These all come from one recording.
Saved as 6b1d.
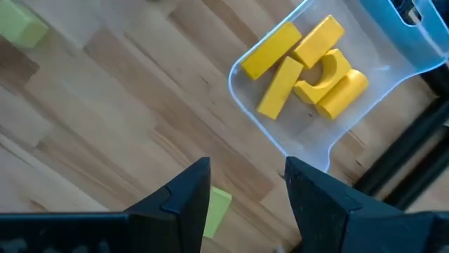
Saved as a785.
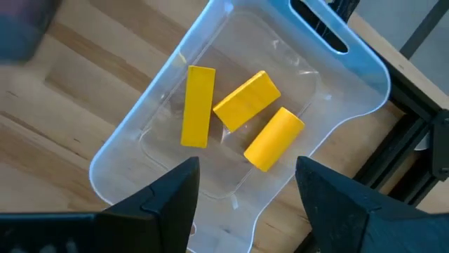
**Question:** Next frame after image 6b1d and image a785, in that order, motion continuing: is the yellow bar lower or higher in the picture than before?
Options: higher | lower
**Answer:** lower

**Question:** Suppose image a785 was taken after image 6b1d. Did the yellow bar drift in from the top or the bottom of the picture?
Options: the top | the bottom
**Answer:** the top

